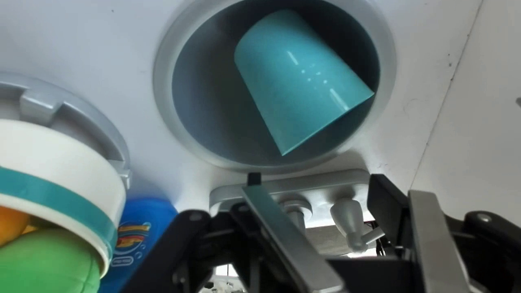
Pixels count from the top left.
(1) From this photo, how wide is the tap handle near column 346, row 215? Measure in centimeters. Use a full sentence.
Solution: To fit around the tap handle near column 346, row 215, the fingers should spread 2.3 centimeters.
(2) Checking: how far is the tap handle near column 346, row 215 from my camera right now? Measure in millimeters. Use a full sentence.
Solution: From the lens, the tap handle near column 346, row 215 is about 268 millimeters away.
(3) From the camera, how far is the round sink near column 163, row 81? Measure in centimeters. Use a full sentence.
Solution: Along the camera's viewing axis, the round sink near column 163, row 81 is 19.4 centimeters out.
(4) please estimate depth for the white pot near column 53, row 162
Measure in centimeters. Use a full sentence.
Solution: Relative to the camera, the white pot near column 53, row 162 sits at a depth of 16.9 centimeters.
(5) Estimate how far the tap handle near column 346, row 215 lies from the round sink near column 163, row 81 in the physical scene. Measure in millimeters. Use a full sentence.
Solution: The estimated distance from the tap handle near column 346, row 215 to the round sink near column 163, row 81 is 189 millimeters.
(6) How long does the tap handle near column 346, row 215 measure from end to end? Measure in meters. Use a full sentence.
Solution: A ruler laid along the tap handle near column 346, row 215 would read about 0.048 meters.
